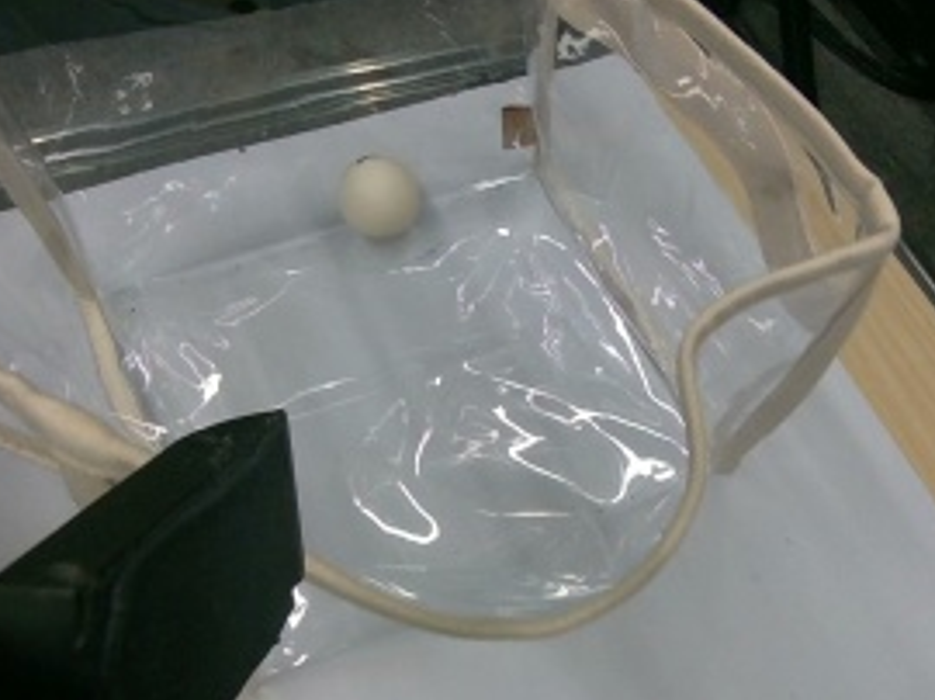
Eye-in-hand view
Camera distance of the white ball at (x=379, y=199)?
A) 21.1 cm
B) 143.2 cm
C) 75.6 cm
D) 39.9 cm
D)

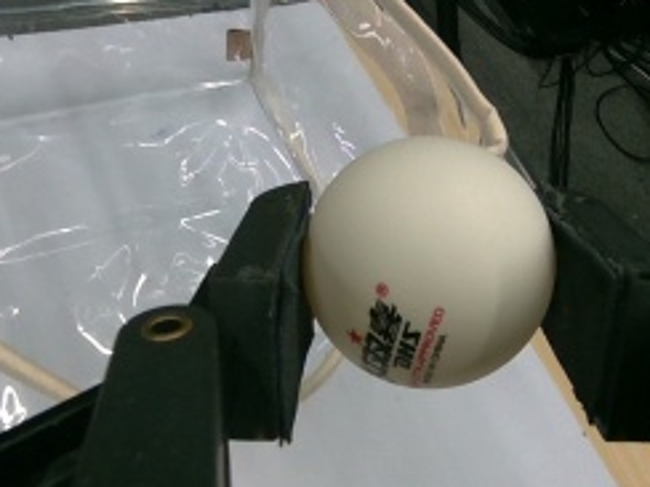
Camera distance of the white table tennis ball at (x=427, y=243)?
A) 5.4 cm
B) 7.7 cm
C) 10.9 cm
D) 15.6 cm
B)

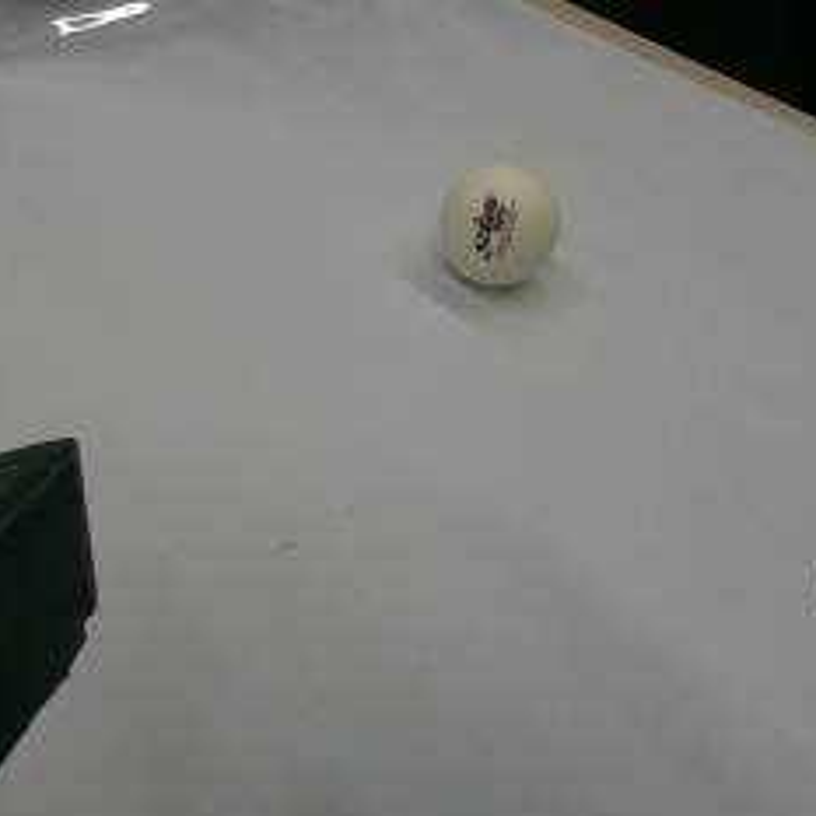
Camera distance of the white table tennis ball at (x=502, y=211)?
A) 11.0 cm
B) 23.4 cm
B)

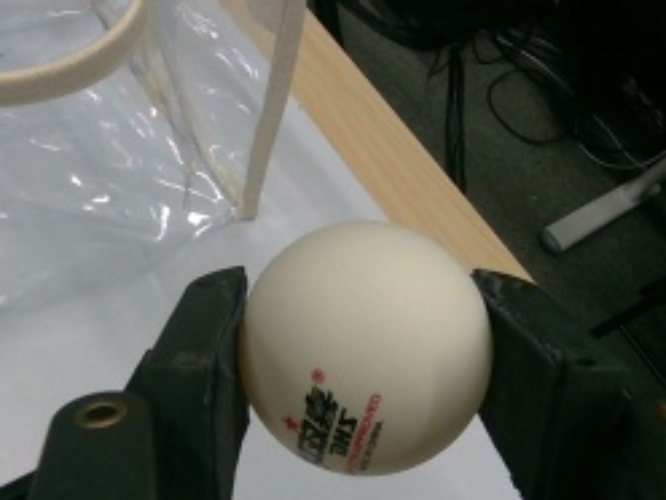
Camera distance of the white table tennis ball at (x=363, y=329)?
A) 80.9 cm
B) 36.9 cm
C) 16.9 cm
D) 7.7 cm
D)

